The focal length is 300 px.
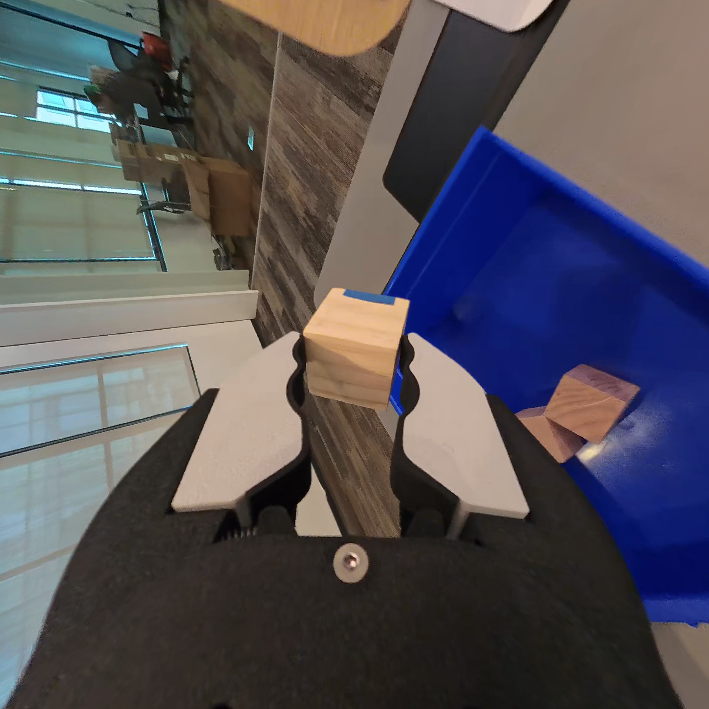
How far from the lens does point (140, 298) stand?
8.658ft

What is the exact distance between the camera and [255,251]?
3.066 metres

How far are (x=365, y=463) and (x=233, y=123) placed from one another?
3.397 m

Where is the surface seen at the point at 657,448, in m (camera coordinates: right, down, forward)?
(0.219, 0.068, 0.215)

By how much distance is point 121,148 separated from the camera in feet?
12.537

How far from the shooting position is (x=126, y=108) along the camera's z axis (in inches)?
165.93

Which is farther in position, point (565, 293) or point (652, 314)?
point (565, 293)

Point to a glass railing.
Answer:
(96,383)

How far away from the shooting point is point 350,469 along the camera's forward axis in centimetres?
215.1

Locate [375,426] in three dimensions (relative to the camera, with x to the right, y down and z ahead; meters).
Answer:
(0.126, 0.432, 1.789)

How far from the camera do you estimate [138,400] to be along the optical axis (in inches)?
100.11

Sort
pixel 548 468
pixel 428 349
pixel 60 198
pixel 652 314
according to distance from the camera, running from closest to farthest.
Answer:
pixel 548 468 < pixel 428 349 < pixel 652 314 < pixel 60 198

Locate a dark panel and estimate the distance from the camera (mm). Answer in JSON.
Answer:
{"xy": [430, 134], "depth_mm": 326}

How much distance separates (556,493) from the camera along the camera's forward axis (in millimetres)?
65

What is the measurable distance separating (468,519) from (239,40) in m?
3.687

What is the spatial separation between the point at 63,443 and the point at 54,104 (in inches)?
219.41

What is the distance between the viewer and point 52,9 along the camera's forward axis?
160.58 inches

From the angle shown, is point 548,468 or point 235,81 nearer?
point 548,468

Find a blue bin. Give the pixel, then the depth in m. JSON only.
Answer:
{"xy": [537, 268], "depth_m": 0.259}

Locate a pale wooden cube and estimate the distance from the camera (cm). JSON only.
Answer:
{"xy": [355, 356], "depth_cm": 12.1}

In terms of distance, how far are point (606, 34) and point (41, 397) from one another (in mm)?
3408
